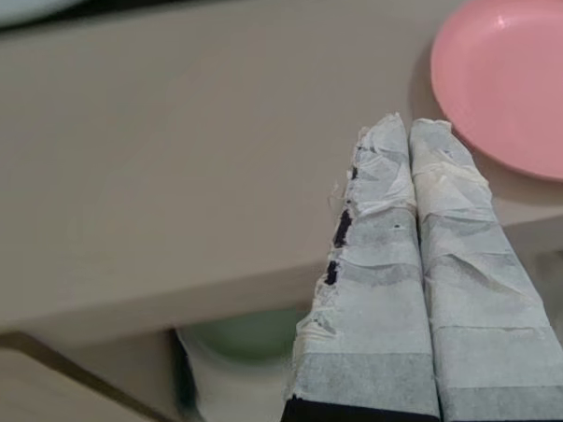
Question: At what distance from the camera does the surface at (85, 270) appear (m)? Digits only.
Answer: 0.419

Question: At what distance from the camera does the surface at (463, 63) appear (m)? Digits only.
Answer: 0.449

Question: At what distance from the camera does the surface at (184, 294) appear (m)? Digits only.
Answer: 0.408

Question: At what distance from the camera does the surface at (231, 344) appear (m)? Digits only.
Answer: 0.802

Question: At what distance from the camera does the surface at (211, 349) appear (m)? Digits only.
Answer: 0.796

